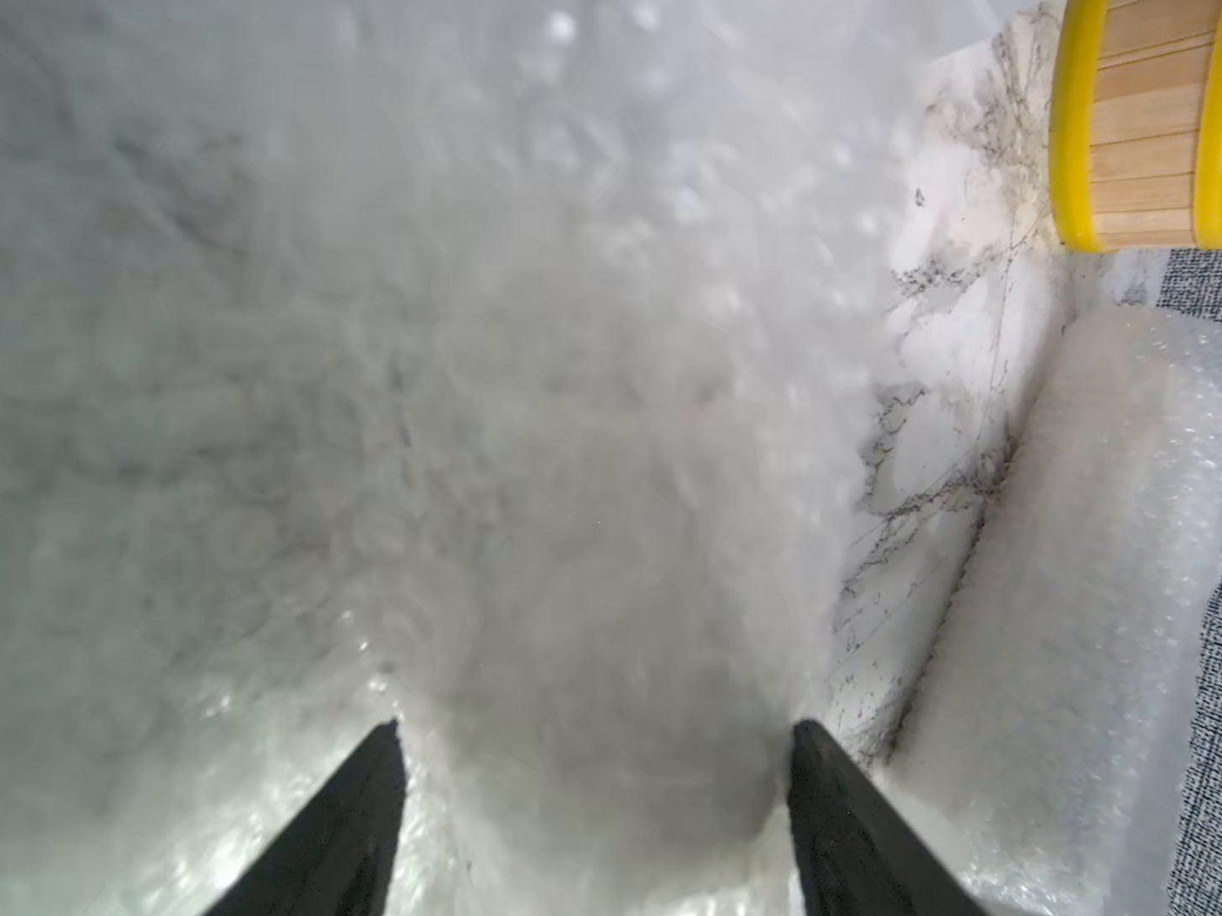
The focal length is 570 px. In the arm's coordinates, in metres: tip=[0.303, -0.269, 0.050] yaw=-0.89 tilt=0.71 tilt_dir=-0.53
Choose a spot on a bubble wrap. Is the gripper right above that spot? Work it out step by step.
Bubble wrap: at (1035, 767)
Going straight down, the gripper lands at: (474, 644)
Error right in the image ≈ 0.222 m
Error up in the image ≈ -0.113 m
Image right, in the arm's axes = (cos(yaw), sin(yaw)) = (cos(-0.89), sin(-0.89)) = (0.629, -0.777)
Image up, in the arm's axes = (-sin(yaw), cos(yaw)) = (0.777, 0.629)
Move = error right × image right + error up × image up = 0.222 × (0.629, -0.777) + (-0.113) × (0.777, 0.629) = (0.052, -0.244) m
Target = tip + move = (0.303, -0.269) + (0.052, -0.244) = (0.355, -0.513) m
Length of the move = √(0.052² + (-0.244)²) = 0.249 m
Lined up (within 0.02 m)? 0.249 ≥ 0.02, so no
